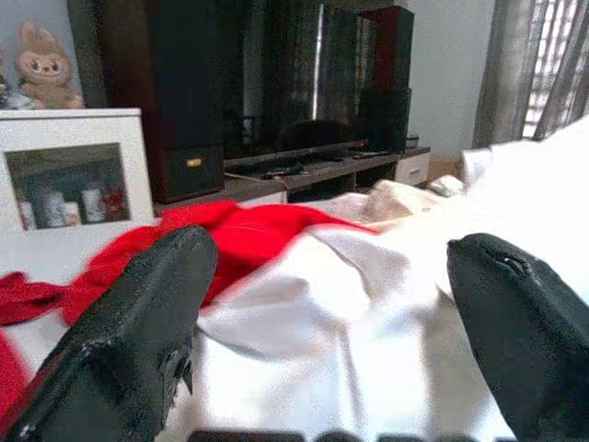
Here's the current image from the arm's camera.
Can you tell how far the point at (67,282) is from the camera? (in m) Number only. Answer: 0.408
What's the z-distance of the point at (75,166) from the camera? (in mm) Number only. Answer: 923
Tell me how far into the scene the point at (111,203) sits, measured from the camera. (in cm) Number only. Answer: 102.6
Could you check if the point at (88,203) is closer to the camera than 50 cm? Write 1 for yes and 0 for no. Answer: 0
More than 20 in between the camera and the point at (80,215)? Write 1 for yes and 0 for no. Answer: 1
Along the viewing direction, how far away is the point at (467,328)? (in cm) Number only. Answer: 9.4
